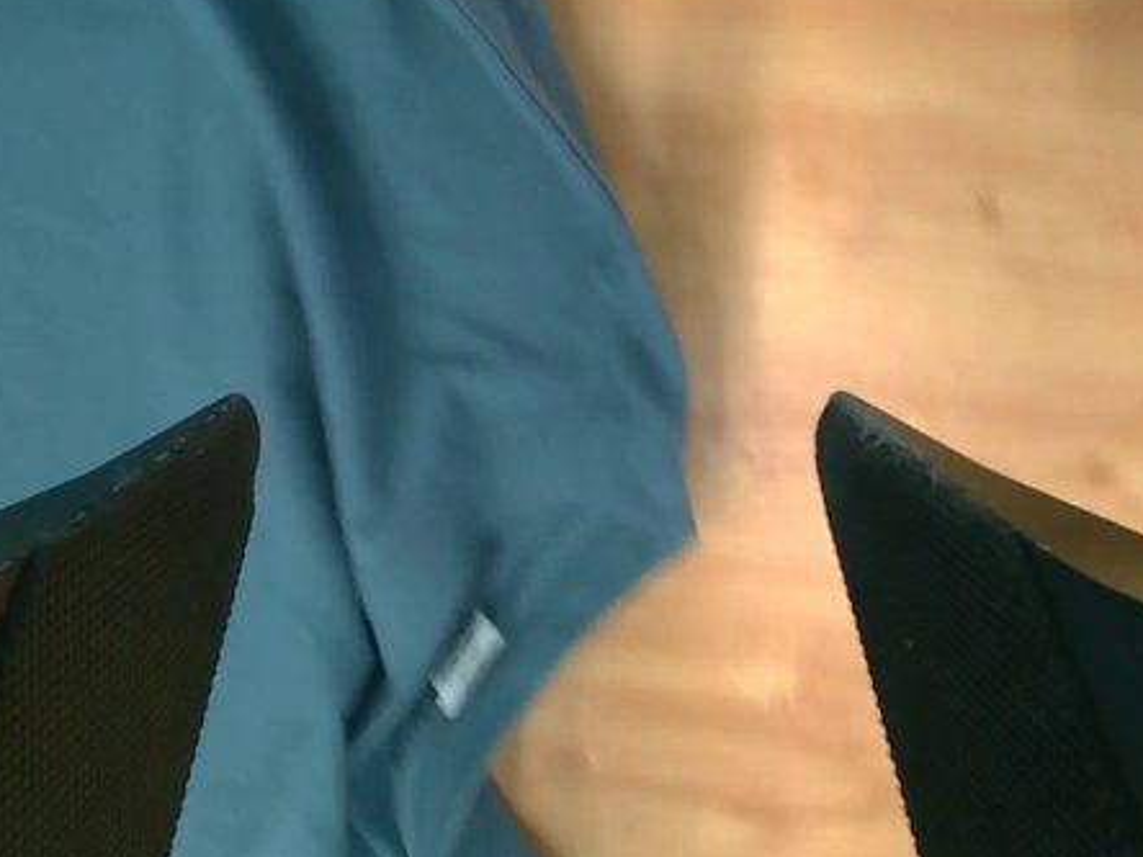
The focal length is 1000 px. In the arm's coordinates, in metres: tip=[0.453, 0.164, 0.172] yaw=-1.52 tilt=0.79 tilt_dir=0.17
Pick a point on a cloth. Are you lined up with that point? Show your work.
Cloth: pixel (155, 99)
Spot straight below the gripper: (607, 316)
Error right in the picture: about -0.139 m
Error up in the picture: about 0.067 m
Picture right, in the arm's axes = (cos(yaw), sin(yaw)) = (cos(-1.52), sin(-1.52)) = (0.051, -0.999)
Picture up, in the arm's axes = (-sin(yaw), cos(yaw)) = (0.999, 0.051)
Move = error right * picture right + error up * picture up = -0.139 * (0.051, -0.999) + 0.067 * (0.999, 0.051) = (0.060, 0.142) m
New position = tip + move = (0.453, 0.164) + (0.060, 0.142) = (0.513, 0.306) m
Distance to move = sqrt(0.060^2 + 0.142^2) = 0.154 m
Lined up (within 0.02 m)? 0.154 >= 0.02, so no
